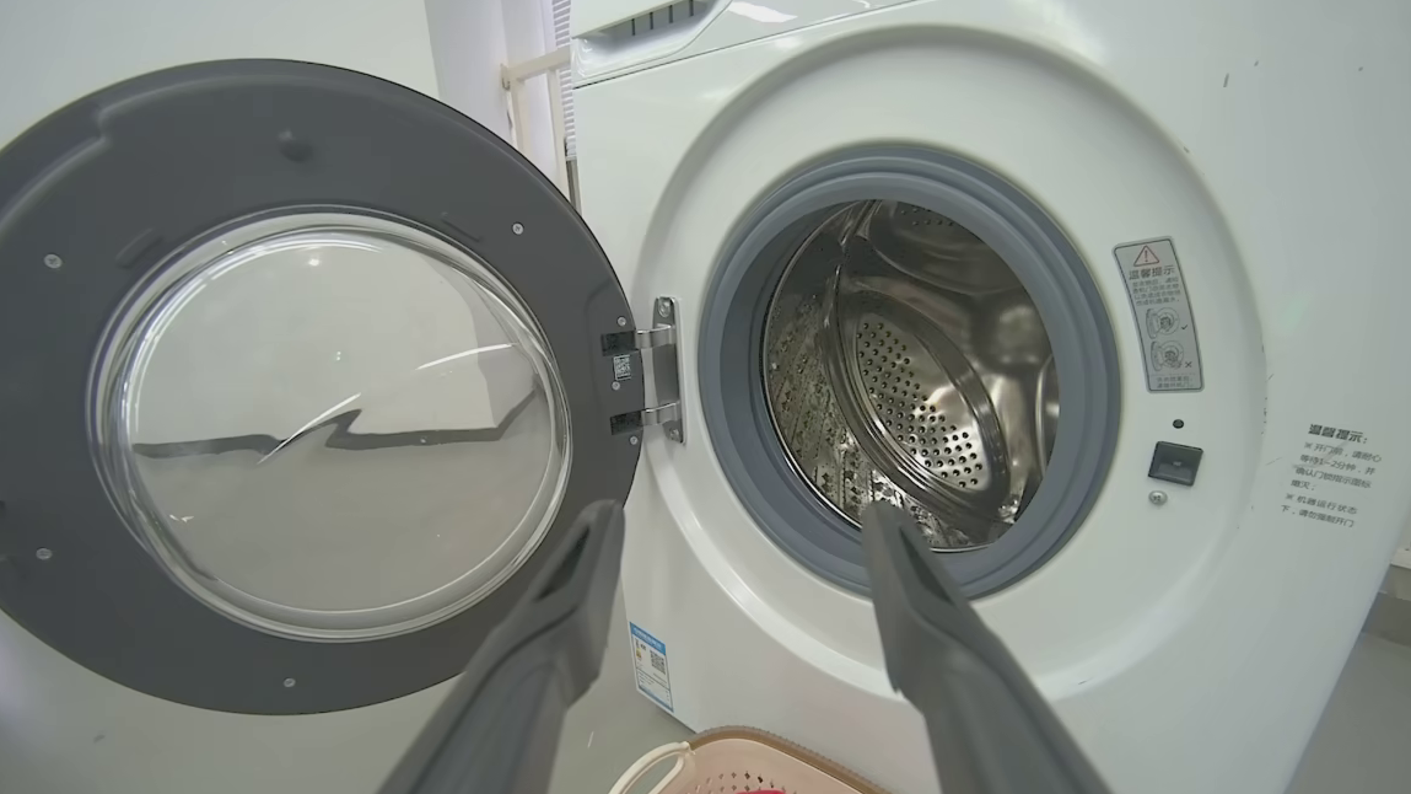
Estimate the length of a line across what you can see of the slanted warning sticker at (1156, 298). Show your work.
Real span ≈ 8.2 cm
Endpoints: (1142, 242), (1181, 390)
Span in the image = sqrt((1181 - 1142)^2 + (390 - 242)^2) = 153 px
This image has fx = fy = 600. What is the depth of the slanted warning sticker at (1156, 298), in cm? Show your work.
Depth = focal length * real span / span in the image = 600 * 8.2 / 153 = 32.2 cm
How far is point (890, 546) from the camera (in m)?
0.092
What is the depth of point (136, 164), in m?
0.331
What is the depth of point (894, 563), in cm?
8.9
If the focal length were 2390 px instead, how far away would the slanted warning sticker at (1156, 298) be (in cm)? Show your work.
Depth = focal length * real span / span in the image = 2390 * 8.2 / 153 = 128.1 cm
